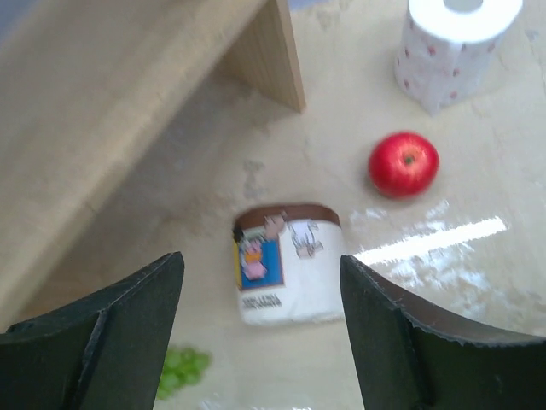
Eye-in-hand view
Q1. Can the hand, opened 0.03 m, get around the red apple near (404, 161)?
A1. No

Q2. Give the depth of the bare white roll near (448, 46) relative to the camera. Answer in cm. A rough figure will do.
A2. 34 cm

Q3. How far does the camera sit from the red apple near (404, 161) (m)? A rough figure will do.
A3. 0.35 m

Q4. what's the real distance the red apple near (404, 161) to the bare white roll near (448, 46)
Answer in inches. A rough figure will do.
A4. 5 in

